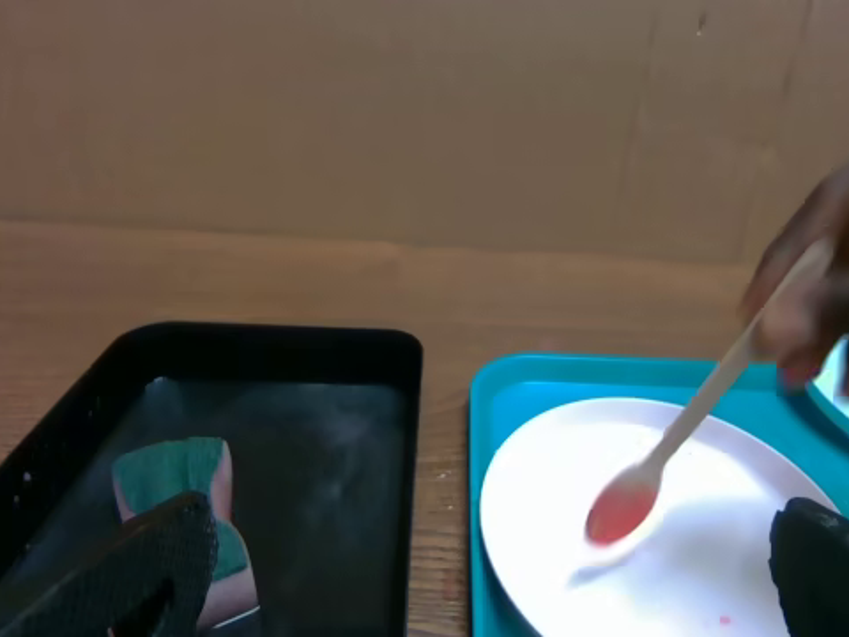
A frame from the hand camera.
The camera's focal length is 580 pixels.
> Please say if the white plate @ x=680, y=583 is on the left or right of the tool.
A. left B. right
B. right
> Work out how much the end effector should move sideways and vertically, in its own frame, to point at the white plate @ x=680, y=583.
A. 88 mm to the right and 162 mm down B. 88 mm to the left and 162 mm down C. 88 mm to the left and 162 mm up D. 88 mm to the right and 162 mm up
A. 88 mm to the right and 162 mm down
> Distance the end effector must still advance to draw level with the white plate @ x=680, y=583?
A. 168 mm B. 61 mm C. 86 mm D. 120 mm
D. 120 mm
